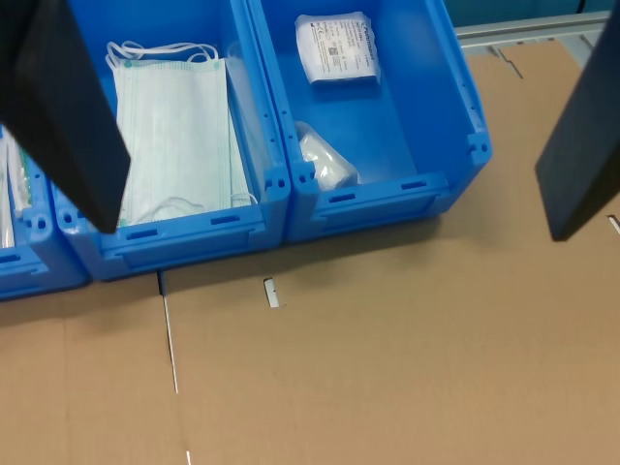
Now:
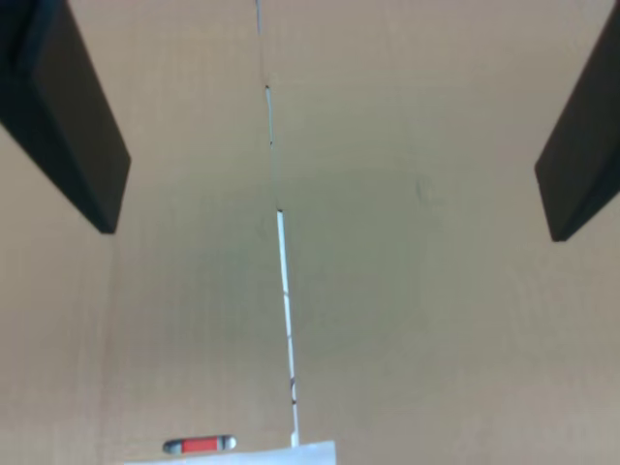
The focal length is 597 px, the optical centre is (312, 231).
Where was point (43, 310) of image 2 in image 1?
out of view
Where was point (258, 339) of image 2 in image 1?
out of view
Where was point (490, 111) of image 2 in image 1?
[370, 435]
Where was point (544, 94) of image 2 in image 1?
[411, 407]
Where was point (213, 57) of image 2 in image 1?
[138, 426]
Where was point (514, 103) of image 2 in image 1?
[388, 421]
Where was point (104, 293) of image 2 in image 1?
out of view
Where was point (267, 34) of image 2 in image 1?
[182, 390]
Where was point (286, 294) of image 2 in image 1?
out of view
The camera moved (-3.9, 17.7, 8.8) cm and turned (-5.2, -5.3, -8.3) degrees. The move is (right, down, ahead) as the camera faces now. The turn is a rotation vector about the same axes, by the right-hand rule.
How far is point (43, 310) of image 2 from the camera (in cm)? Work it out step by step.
Match in image 1: out of view, so can't triangulate
Estimated depth ≈ 25.9 cm
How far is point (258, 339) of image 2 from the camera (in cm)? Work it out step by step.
Match in image 1: out of view, so can't triangulate
Estimated depth ≈ 25.9 cm
